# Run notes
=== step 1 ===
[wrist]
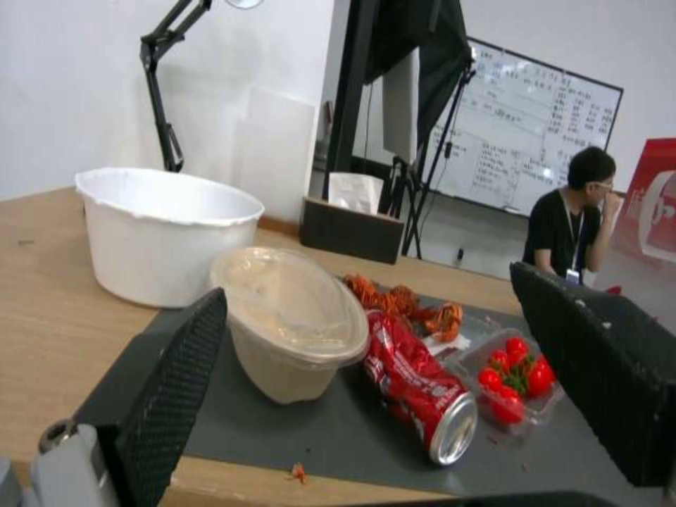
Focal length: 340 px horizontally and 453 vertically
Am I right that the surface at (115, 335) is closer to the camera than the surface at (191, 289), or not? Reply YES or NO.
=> YES
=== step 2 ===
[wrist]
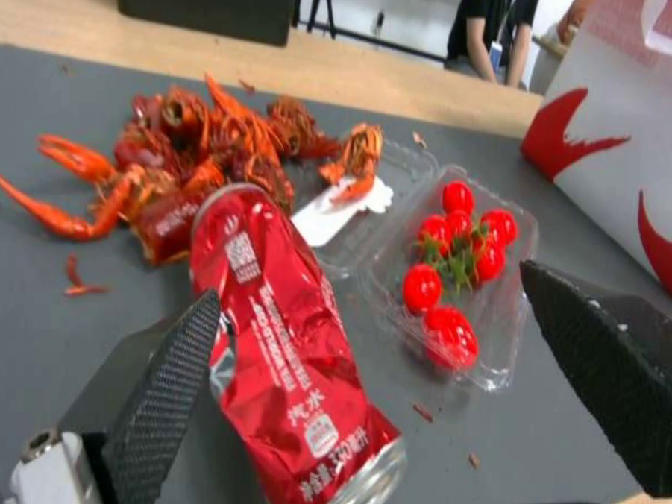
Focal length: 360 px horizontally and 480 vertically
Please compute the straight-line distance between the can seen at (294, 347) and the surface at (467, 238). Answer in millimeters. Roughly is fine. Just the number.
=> 190
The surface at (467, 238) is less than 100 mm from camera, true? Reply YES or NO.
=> NO
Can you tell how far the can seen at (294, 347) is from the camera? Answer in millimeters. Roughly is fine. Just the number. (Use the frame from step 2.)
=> 153
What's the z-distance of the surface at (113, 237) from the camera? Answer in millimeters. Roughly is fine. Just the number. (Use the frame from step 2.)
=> 227
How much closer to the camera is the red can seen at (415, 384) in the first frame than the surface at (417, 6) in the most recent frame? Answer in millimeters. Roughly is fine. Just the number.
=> 2444
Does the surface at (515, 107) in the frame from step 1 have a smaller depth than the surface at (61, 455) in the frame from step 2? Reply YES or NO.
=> NO
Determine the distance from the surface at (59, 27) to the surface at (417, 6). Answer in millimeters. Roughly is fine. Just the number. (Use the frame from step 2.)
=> 2819
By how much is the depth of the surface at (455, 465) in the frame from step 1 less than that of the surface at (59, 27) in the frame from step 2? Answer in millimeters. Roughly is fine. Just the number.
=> 95
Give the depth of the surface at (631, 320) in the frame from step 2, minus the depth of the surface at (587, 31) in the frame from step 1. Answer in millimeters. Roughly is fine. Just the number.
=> -2498
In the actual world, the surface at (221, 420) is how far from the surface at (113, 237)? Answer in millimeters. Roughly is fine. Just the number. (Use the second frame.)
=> 121
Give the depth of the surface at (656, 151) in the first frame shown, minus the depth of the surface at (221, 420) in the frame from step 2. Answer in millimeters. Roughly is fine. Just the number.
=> 375
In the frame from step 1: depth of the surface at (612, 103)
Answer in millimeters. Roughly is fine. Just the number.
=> 2676
